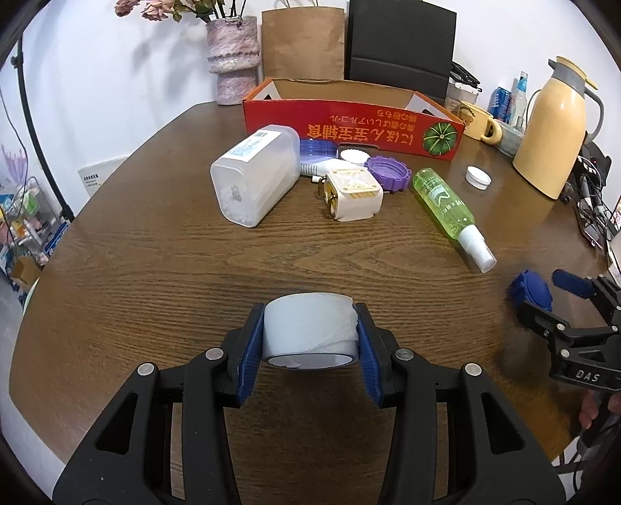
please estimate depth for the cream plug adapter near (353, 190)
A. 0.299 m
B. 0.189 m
B
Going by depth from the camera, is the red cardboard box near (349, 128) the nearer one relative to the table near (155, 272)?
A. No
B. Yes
A
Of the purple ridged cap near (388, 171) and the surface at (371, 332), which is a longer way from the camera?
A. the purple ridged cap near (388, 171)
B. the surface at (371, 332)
A
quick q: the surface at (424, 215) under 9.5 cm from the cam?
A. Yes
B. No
B
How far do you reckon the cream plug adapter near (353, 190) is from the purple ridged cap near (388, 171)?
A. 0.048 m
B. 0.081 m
B
